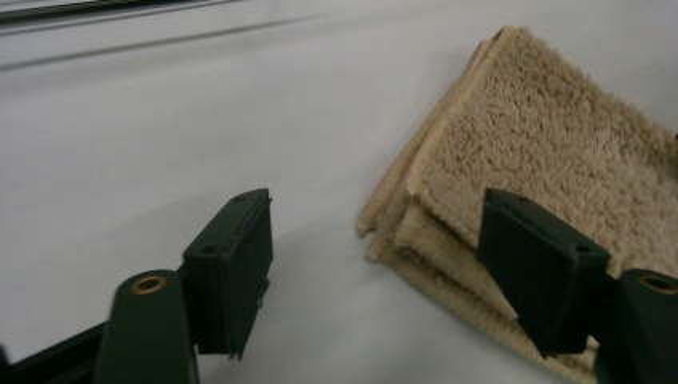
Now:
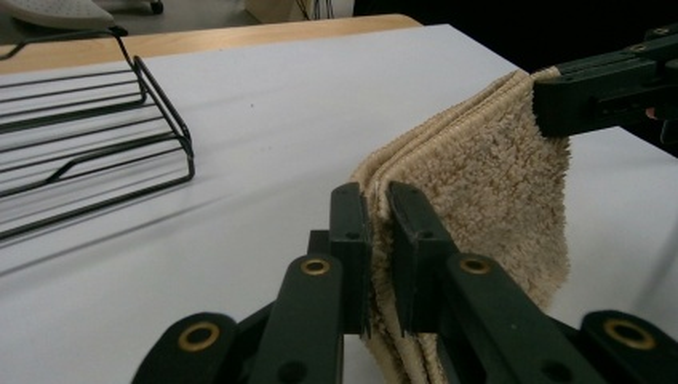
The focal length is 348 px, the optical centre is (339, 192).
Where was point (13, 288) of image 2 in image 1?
[63, 81]
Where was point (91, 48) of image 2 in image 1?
out of view
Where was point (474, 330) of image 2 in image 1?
on the gripper
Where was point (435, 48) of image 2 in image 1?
out of view
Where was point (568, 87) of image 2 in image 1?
moved
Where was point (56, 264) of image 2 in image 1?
[114, 61]
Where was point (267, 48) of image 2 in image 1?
out of view
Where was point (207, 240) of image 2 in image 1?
[304, 63]
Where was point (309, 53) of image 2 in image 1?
out of view
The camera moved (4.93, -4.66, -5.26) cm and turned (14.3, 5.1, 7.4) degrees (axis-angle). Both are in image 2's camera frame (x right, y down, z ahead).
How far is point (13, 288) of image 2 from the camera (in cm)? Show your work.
In image 1: (63, 81)
Lens distortion: small
Without the rotation = (63, 81) rotated by (-14.3, -5.1, -7.4) degrees = (13, 206)
Disparity in y = 206 - 288 = -82 px
Pixels from centre = 206 - 192 = 14 px
Depth = (focal length * move down - pixels from centre * move ahead) / disparity = (348 * (-4.66) - 14 * (-5.26)) / (-82) = (-1621.68 - (-73.64)) / (-82) = -1548.04 / (-82) = 18.9 cm
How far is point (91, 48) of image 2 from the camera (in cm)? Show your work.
In image 1: out of view, so can't triangulate
Estimated depth ~ 37.9 cm
